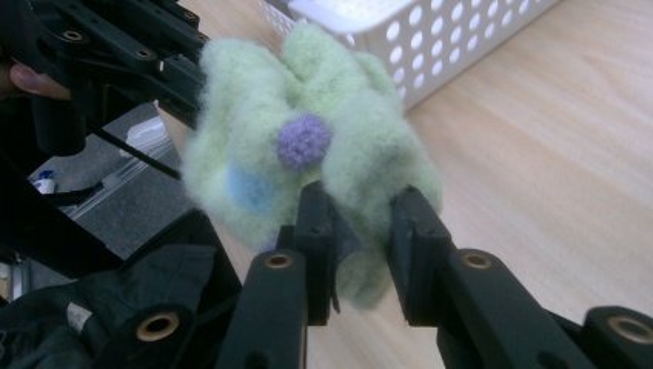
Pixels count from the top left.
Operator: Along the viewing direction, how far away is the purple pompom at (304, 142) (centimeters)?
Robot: It's roughly 9.4 cm from the lens.
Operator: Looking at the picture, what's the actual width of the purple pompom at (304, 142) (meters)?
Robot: 0.017 m, roughly.
